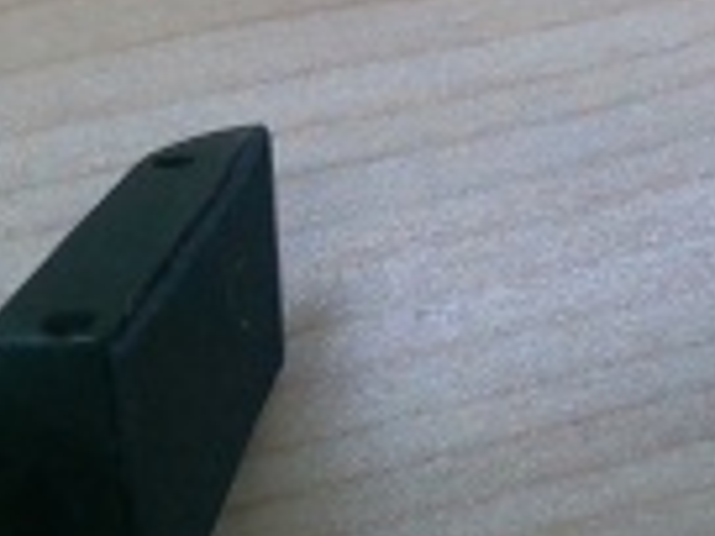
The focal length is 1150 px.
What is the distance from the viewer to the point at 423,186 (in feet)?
0.383

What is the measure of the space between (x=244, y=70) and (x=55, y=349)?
0.064 metres

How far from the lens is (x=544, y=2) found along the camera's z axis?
0.406 feet

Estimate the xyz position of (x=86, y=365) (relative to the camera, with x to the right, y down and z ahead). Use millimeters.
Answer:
(-15, 5, 67)

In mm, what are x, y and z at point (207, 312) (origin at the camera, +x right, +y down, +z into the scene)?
(-10, 3, 79)

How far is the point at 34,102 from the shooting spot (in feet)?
0.413

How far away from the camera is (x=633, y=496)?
0.102 meters

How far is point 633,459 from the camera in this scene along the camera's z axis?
10.3 cm

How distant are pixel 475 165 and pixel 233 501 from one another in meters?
0.040

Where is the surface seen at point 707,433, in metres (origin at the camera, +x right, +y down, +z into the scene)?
(0.032, 0.015, 0.103)

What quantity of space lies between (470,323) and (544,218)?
0.043 feet

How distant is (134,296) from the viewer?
0.232 ft

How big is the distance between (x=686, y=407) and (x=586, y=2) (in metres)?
0.047

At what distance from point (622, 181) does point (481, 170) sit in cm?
1.5

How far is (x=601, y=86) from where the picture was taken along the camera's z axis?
119 mm

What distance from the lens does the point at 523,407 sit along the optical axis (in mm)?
107

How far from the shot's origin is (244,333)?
87mm
